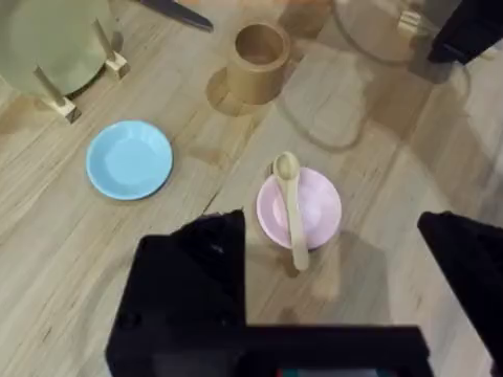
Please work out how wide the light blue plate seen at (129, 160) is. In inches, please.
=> around 3.1 in
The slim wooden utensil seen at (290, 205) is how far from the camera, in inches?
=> around 13.7 in
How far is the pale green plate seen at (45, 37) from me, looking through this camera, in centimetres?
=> around 31.5 cm
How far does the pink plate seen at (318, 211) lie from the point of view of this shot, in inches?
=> around 14.0 in
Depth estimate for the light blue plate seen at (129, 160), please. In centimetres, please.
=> around 36.3 cm
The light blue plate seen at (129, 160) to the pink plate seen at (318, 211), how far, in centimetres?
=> around 18.4 cm
